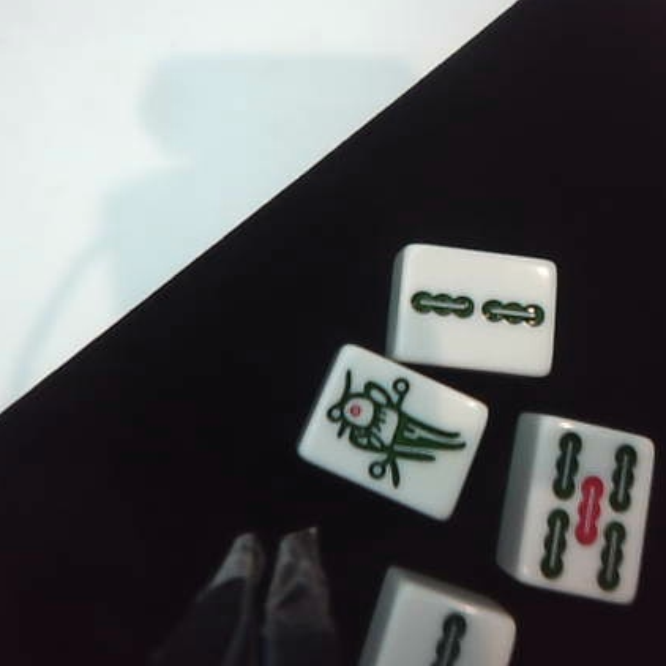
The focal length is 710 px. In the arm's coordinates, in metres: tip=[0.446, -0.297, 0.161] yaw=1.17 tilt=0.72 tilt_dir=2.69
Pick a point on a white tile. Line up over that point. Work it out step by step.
White tile: pixel (396, 433)
Where the gripper would land: (284, 506)
Offset right in the picture ≈ 0.029 m
Offset up in the picture ≈ 0.021 m
Picture right, in the arm's axes = (cos(yaw), sin(yaw)) = (cos(1.17), sin(1.17)) = (0.390, 0.921)
Picture up, in the arm's axes = (-sin(yaw), cos(yaw)) = (-0.921, 0.390)
Move = offset right × picture right + offset up × picture up = 0.029 × (0.390, 0.921) + 0.021 × (-0.921, 0.390) = (-0.008, 0.035) m
Target = tip + move = (0.446, -0.297) + (-0.008, 0.035) = (0.438, -0.262) m
Length of the move = √((-0.008)² + 0.035²) = 0.036 m
Lined up before moving (within 0.02 m)? 0.036 ≥ 0.02, so no
